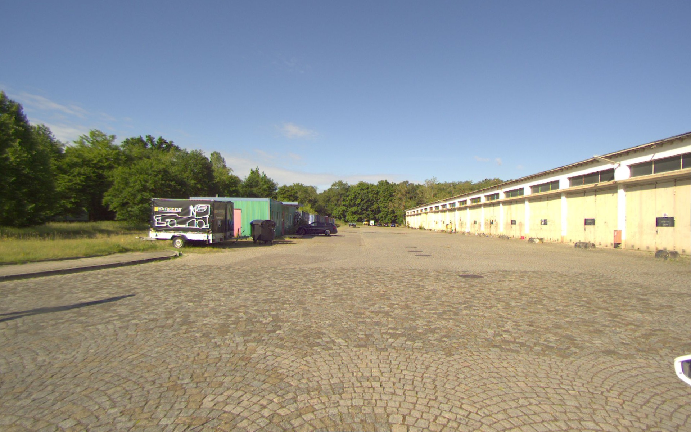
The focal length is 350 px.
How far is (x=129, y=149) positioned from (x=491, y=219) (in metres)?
72.1

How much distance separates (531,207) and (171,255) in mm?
30397

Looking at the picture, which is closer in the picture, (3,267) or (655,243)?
(3,267)

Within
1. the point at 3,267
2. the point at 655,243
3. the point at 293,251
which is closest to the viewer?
the point at 3,267

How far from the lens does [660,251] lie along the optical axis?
15.7 metres

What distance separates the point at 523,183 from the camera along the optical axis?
33.6 metres

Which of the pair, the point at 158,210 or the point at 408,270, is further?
the point at 158,210

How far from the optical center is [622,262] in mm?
13205

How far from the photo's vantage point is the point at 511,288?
7.80 m

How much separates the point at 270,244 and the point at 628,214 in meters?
20.6

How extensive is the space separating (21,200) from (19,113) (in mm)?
7831

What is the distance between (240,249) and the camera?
49.3 ft

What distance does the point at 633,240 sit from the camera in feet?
66.9

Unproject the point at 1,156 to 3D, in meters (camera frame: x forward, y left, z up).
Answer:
(31.05, 30.36, 5.20)

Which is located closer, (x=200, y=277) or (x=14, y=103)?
(x=200, y=277)

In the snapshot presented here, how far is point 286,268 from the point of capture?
1036cm

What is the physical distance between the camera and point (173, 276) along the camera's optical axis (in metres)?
8.37

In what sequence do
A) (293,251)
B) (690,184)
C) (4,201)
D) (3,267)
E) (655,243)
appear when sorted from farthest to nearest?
(4,201) > (655,243) > (690,184) > (293,251) > (3,267)

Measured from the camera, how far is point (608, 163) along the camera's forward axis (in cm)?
2227

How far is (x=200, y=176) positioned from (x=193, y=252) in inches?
2127

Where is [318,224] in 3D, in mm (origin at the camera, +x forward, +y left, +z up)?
(37117, 3079, -570)

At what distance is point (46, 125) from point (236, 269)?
214ft

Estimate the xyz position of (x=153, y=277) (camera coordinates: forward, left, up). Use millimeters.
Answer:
(8171, 4487, -1306)
